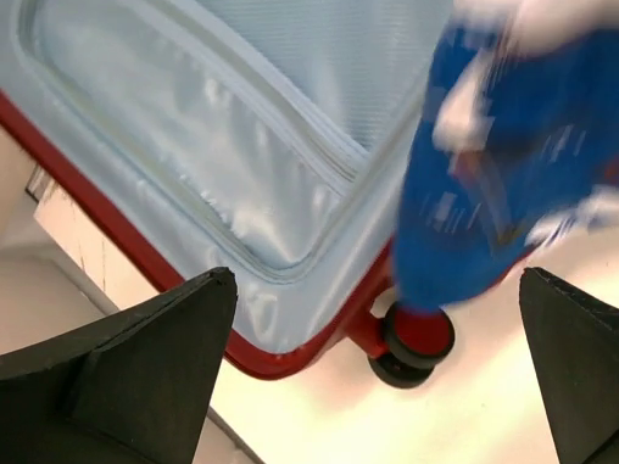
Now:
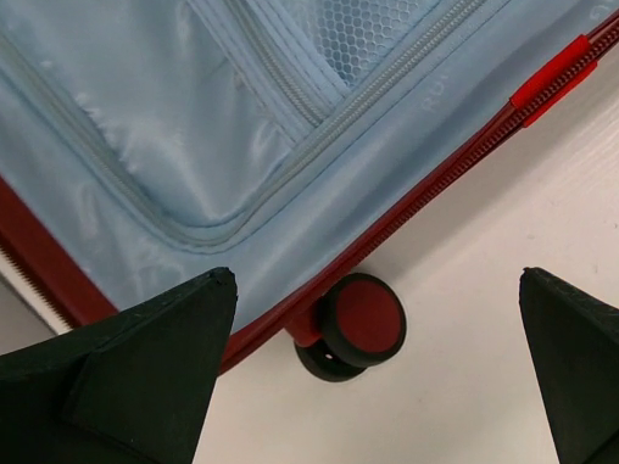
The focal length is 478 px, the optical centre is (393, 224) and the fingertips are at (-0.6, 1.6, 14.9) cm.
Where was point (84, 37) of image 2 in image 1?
[203, 155]
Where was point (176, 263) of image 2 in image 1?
[271, 294]
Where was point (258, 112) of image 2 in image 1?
[314, 180]
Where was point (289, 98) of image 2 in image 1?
[332, 166]
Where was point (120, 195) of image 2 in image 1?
[233, 252]
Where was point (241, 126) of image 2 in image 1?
[304, 192]
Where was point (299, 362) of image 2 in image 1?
[373, 373]
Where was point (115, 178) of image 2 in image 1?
[229, 242]
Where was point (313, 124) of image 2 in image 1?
[350, 180]
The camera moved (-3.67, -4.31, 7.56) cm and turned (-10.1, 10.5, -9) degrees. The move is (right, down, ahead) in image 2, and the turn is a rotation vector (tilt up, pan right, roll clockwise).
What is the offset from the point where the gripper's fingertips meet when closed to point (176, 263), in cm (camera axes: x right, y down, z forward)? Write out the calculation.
Match in image 1: (271, 294)
Lens distortion: small
With the camera's turn undone = (271, 294) rotated by (10.1, -10.5, 9) degrees = (170, 183)
Shift in y = 183 − 263 = -80 px
Pixels from centre = 183 − 224 = -41 px
Depth = (focal length × move down − pixels from centre × move ahead) ÷ shift = (478 × (-4.31) − (-41) × 7.56) ÷ (-80) = (-2060.18 − (-309.96)) ÷ (-80) = -1750.22 ÷ (-80) = 21.9 cm
Right of the camera = (x − centre x) × depth ÷ focal length = (176 − 393) × 21.9 ÷ 478 = -9.9 cm
Down from the camera = (y − centre y) × depth ÷ focal length = (263 − 224) × 21.9 ÷ 478 = 1.8 cm
From the fingertips = (right, down, depth) − fingertips = (-9.9, 1.8, 21.9) − (-0.6, 1.6, 14.9) = (-9.3, 0.2, 7.0) cm
Between the fingers? no
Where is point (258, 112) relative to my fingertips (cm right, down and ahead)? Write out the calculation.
Match in image 1: (314, 180)
Lens distortion: small
With the camera's turn undone = (314, 180) rotated by (10.1, -10.5, 9) degrees = (231, 68)
Shift in y = 68 − 112 = -44 px
Pixels from centre = 68 − 224 = -156 px
Depth = (focal length × move down − pixels from centre × move ahead) ÷ shift = (478 × (-4.31) − (-156) × 7.56) ÷ (-44) = (-2060.18 − (-1179.36)) ÷ (-44) = -880.82 ÷ (-44) = 20.0 cm
Right of the camera = (x − centre x) × depth ÷ focal length = (258 − 393) × 20.0 ÷ 478 = -5.6 cm
Down from the camera = (y − centre y) × depth ÷ focal length = (112 − 224) × 20.0 ÷ 478 = -4.7 cm
From the fingertips = (right, down, depth) − fingertips = (-5.6, -4.7, 20.0) − (-0.6, 1.6, 14.9) = (-5.0, -6.3, 5.1) cm
Between the fingers? no
